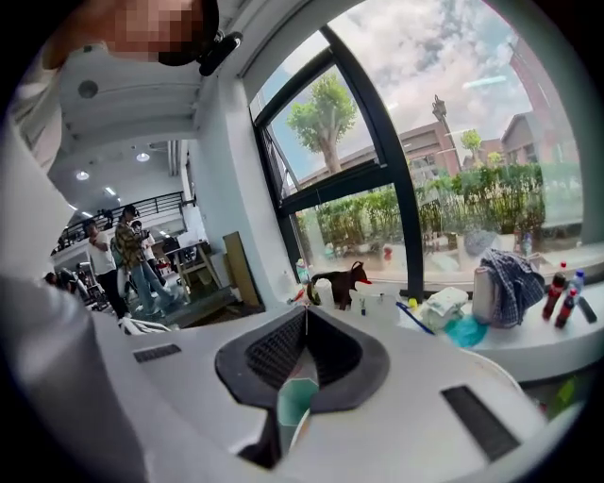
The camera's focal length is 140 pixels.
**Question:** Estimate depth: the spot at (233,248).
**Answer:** 147cm or so.

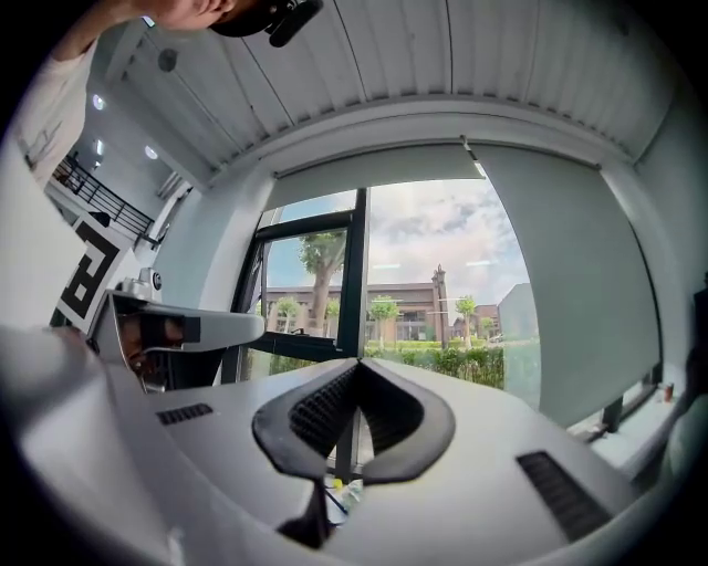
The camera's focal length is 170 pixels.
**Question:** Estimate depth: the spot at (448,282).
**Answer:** 76cm or so.

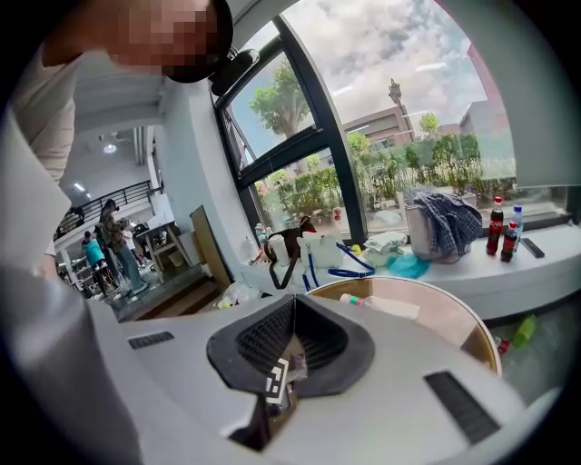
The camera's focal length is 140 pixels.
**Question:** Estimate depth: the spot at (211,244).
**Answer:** 137cm or so.

